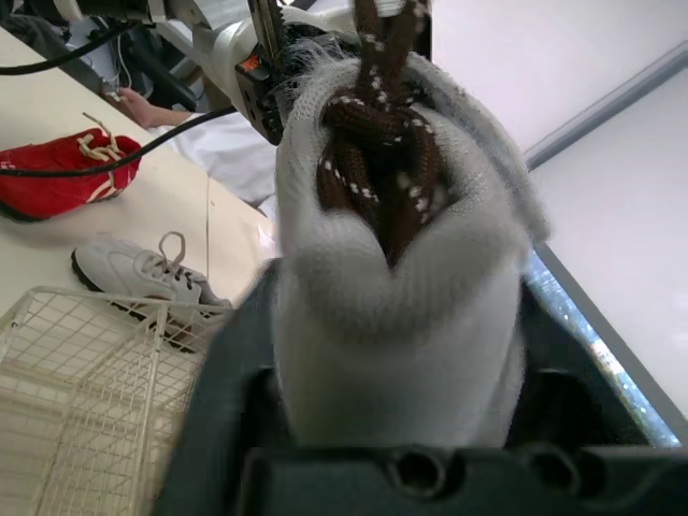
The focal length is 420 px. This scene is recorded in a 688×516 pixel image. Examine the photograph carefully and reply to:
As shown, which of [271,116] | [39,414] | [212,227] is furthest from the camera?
[212,227]

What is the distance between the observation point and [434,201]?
64 millimetres

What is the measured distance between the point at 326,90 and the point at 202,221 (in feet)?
1.912

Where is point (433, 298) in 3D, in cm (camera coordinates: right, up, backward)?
(1.4, -0.6, -6.4)

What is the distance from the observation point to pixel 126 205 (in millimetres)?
503

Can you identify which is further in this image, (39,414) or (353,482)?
(39,414)

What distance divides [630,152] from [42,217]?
1244 mm

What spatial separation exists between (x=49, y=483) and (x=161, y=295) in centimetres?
16.1

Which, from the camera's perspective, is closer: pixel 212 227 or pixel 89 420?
pixel 89 420

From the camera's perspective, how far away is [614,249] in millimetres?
1047

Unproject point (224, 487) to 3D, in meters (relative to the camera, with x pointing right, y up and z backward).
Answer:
(-0.018, -0.035, -0.064)

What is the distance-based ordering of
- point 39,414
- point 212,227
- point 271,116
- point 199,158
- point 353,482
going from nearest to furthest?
point 353,482 → point 271,116 → point 39,414 → point 212,227 → point 199,158

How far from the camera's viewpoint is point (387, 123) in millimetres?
66

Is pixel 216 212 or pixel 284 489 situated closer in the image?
pixel 284 489

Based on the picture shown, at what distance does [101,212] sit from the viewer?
46.5cm

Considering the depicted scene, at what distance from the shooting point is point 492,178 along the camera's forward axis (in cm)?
6.6

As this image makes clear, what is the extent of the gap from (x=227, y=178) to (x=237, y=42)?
0.723m

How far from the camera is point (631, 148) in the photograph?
107.0 cm

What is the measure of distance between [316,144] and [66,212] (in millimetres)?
458

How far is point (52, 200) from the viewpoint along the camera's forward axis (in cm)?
38.3

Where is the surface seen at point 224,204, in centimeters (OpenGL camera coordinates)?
(-20.2, 8.8, -70.9)

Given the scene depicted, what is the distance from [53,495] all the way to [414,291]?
0.323 meters

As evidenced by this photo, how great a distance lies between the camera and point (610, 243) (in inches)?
41.67
